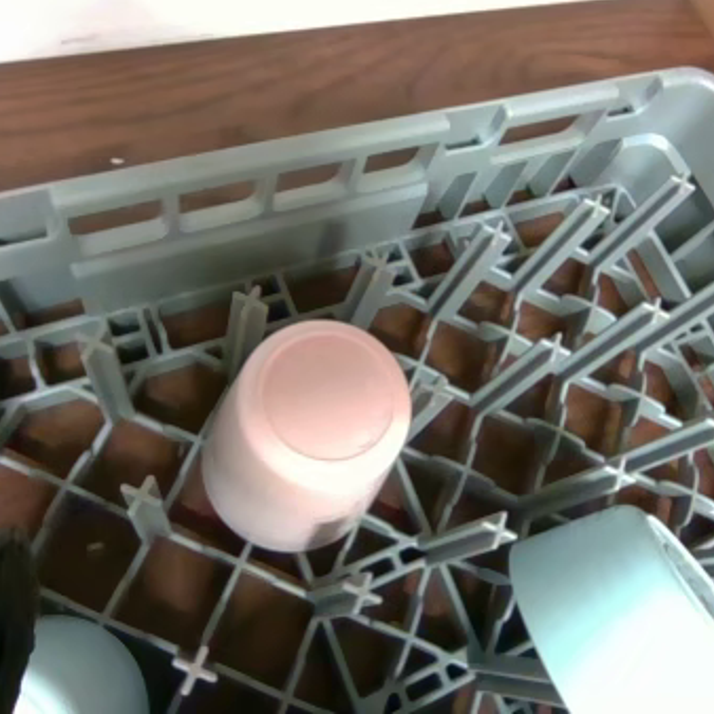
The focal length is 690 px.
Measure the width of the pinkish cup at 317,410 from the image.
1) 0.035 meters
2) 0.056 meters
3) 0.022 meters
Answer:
2
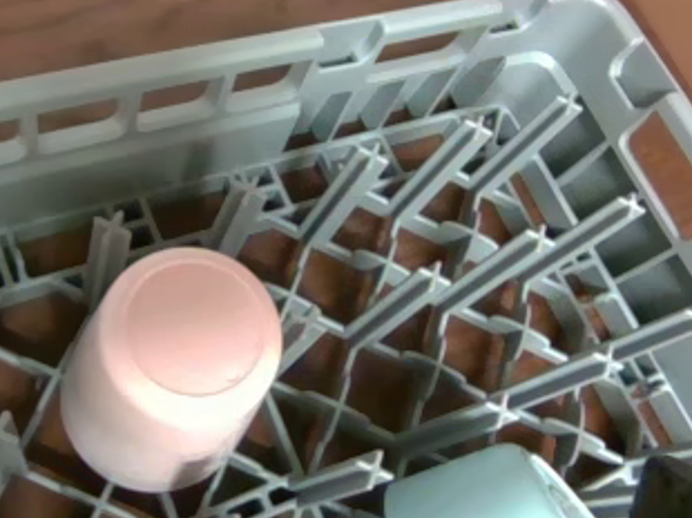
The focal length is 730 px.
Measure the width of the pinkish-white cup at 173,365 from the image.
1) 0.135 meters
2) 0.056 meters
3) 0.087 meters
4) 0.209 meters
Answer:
2
